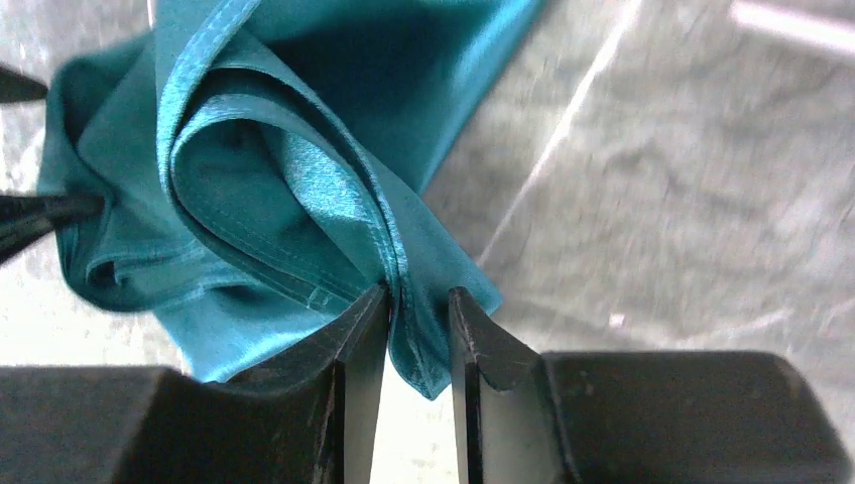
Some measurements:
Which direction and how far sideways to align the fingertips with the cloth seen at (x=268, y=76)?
left by 4.3 centimeters

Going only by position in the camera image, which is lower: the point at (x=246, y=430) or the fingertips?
the point at (x=246, y=430)

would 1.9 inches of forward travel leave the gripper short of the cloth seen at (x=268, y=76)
no

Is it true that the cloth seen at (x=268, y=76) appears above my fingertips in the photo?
yes

